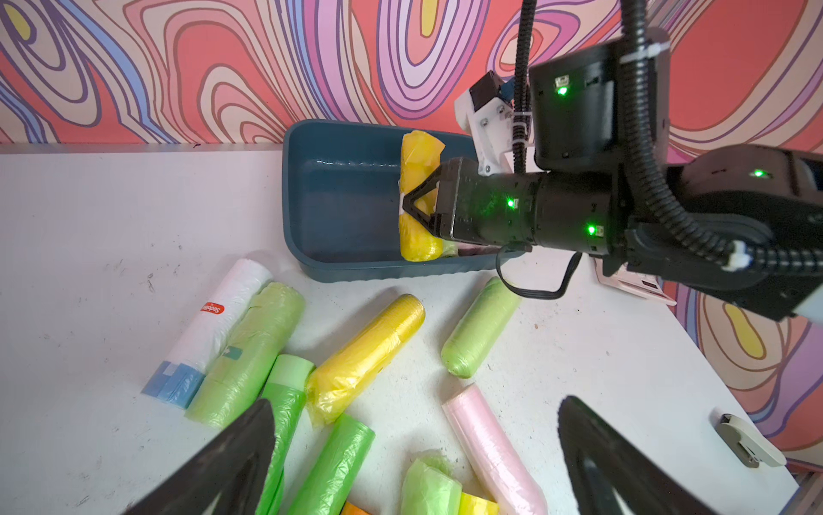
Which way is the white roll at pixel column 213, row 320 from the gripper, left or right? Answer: left
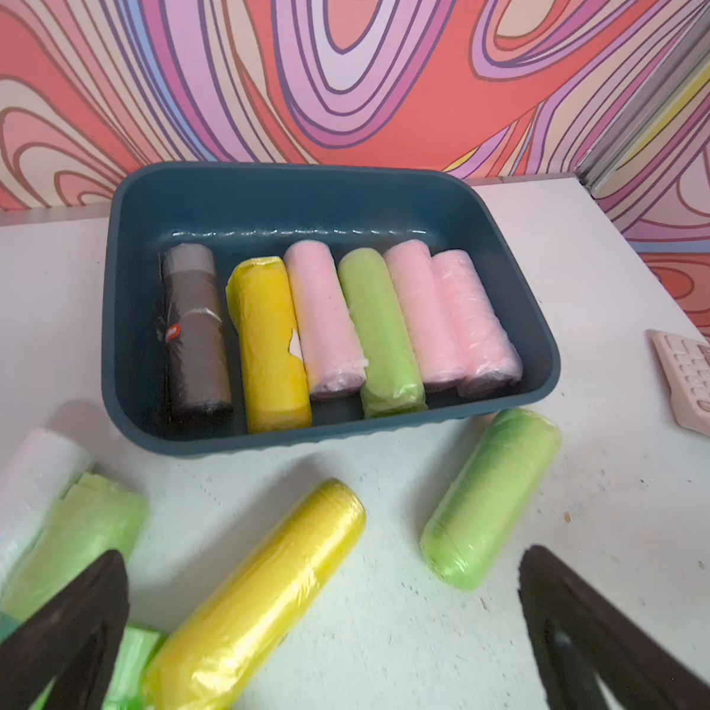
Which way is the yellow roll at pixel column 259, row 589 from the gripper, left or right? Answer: left
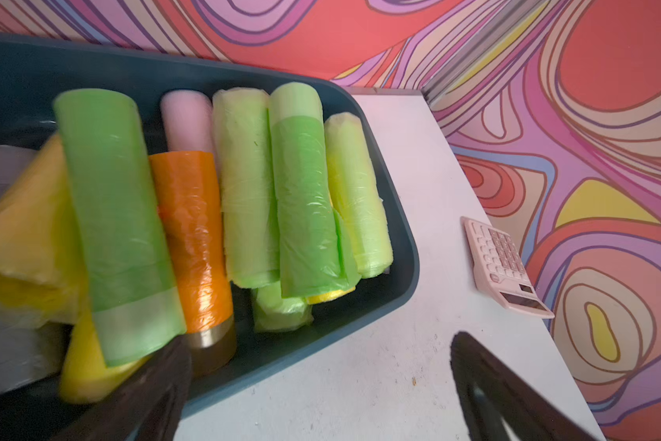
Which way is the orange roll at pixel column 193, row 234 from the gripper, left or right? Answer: left
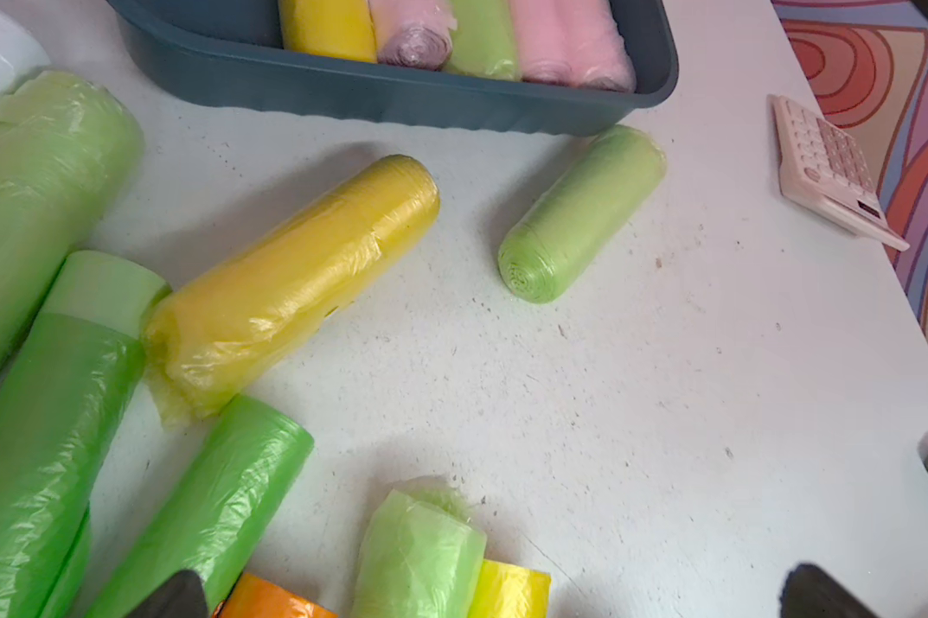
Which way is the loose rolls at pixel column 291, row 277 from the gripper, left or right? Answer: left
